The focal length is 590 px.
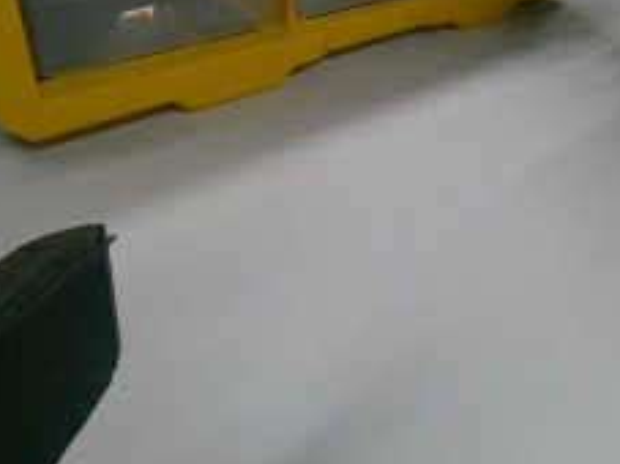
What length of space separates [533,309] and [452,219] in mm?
49

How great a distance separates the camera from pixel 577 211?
0.797ft

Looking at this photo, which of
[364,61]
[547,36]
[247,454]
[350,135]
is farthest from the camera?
[547,36]

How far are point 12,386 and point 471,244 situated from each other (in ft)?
0.602

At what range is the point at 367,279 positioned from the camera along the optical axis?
20.5 centimetres

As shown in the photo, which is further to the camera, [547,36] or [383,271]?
[547,36]

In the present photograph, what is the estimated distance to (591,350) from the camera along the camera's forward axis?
0.190 m

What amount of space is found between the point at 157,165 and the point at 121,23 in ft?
0.190

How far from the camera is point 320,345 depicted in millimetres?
183

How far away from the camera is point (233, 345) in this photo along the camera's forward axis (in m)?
0.180

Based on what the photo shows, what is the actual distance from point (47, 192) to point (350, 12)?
17.8cm

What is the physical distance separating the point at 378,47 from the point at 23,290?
0.983ft

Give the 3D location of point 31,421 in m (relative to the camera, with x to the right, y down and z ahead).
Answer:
(-0.031, 0.021, 0.068)

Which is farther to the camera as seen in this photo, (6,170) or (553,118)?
(553,118)

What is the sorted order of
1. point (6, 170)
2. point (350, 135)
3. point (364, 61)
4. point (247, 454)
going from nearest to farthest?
point (247, 454)
point (6, 170)
point (350, 135)
point (364, 61)

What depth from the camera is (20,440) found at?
0.066 meters

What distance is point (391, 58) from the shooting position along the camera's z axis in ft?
1.073

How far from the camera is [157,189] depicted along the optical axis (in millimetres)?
229

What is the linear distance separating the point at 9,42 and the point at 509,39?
0.937 ft

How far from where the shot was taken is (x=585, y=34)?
0.384 metres

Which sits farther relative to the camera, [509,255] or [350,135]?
[350,135]

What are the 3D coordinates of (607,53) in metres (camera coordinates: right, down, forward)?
(0.190, -0.114, 0.363)

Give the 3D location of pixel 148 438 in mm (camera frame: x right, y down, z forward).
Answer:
(-41, 53, 157)
